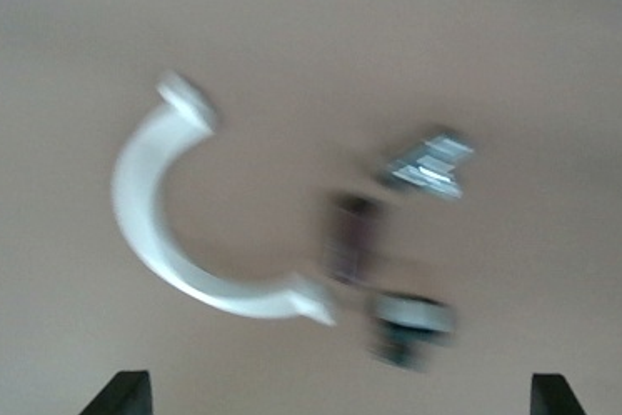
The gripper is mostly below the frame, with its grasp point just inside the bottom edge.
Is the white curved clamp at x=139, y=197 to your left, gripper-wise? Yes.
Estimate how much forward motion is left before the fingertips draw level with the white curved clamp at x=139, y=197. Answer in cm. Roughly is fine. 29
